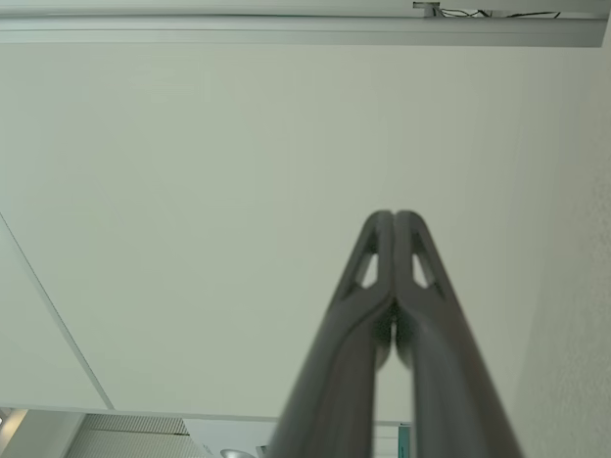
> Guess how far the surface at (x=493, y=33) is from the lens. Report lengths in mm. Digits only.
603
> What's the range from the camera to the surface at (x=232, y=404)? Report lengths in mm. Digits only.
1311
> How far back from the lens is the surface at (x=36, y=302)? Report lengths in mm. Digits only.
1131
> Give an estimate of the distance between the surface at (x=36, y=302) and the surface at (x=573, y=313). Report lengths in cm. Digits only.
109.3
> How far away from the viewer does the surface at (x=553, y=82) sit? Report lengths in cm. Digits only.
62.4
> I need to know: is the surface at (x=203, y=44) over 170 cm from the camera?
no
